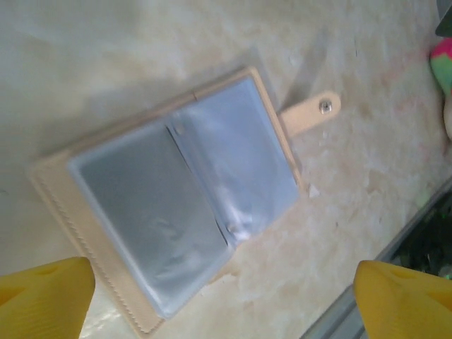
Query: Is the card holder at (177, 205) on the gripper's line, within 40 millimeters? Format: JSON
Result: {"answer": true}
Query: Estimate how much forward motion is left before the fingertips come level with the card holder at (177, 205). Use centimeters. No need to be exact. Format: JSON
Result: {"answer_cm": 6}
